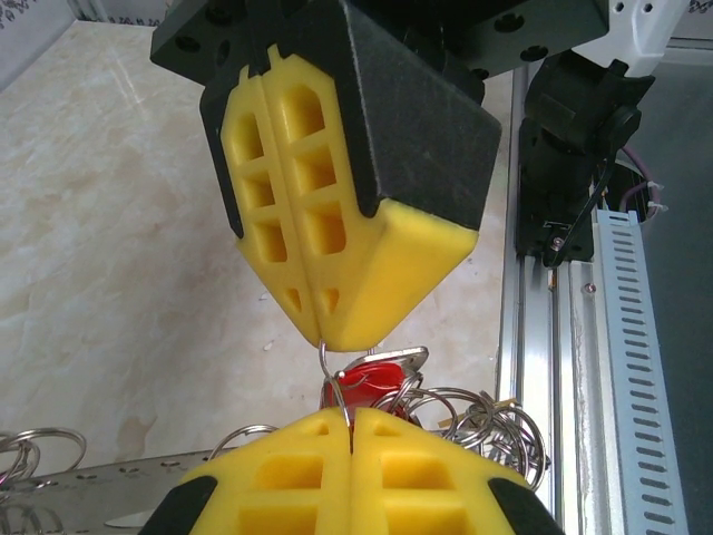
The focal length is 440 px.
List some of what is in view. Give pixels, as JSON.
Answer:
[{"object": "thin wire ring", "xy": [322, 358]}, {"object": "red tag", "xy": [373, 377]}]

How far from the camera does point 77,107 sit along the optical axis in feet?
1.942

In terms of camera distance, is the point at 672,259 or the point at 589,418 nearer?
the point at 589,418

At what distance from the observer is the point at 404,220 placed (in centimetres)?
8.1

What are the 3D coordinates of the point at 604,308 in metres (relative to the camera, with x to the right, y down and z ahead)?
(0.227, 0.033, 0.387)

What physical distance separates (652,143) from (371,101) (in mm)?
553

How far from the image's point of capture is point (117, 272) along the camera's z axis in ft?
1.433

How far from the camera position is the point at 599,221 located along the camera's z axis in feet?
1.445

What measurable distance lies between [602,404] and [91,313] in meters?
0.453

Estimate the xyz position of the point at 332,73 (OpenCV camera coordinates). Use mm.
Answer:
(-3, -35, 78)

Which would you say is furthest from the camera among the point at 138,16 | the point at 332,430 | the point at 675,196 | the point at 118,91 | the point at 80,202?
the point at 138,16

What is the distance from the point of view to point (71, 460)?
33.9 cm

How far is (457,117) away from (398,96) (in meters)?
0.020

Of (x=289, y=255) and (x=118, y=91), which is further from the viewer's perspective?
(x=118, y=91)

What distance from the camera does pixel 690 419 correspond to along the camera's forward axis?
33.2 cm

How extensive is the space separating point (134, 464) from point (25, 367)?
14.9 cm

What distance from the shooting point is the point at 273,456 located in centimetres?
7.2

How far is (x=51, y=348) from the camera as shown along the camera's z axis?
1.292 feet
